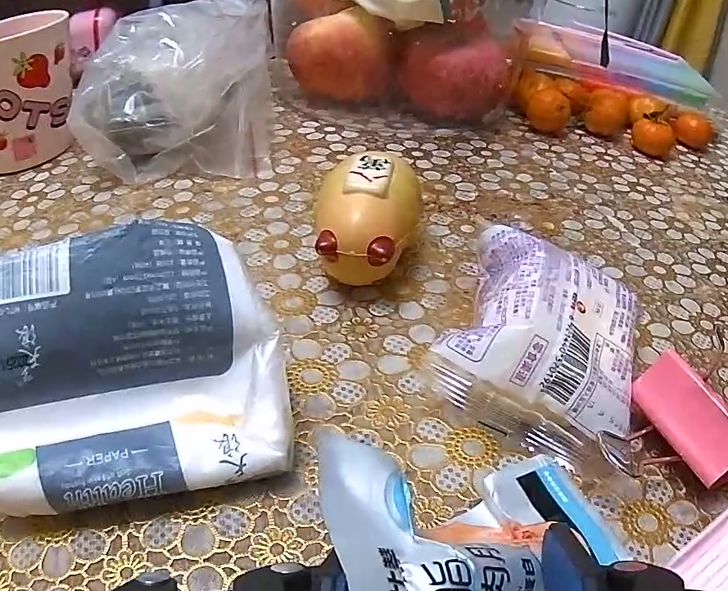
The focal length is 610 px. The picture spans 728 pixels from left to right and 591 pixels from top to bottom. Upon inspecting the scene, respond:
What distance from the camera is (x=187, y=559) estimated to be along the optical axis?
172mm

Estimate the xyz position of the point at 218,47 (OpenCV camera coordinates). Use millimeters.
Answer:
(-96, -160, 365)

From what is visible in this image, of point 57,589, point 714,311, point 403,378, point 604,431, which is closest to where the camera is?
point 57,589

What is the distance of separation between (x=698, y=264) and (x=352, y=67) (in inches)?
10.53

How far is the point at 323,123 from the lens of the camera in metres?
0.431

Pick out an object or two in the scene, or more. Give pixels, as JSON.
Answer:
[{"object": "clear bag", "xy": [169, 85]}]

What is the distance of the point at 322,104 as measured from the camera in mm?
446

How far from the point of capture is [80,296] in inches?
6.81

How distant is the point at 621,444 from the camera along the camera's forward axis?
0.634ft

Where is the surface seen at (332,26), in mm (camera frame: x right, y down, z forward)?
(-28, -194, 413)

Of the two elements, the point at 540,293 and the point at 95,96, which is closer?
the point at 540,293

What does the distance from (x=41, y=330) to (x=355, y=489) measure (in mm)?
110

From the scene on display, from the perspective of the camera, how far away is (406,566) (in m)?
0.117

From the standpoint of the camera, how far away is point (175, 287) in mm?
184

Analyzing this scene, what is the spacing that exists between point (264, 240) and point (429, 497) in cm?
16.5

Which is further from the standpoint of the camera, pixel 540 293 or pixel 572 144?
pixel 572 144

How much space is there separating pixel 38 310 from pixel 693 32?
166.9 cm

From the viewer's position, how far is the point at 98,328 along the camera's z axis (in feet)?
0.575
